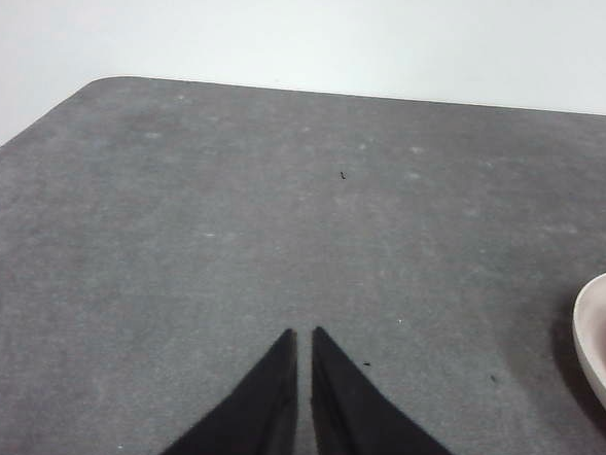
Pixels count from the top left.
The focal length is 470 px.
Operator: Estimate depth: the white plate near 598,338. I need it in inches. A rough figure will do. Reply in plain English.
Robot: The white plate near 598,338 lies at roughly 12in from the camera.
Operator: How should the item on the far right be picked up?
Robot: Grip it gently by the rim and keep it level, as it might be breakable or have something in it.
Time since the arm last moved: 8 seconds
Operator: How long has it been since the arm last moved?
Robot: It has been 8 seconds since the arm last moved.
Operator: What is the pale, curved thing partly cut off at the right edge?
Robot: It looks like the rim of a white plate or shallow bowl.
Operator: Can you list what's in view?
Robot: dark grey tabletop, part of a white dish, dark gripper fingers, pale background
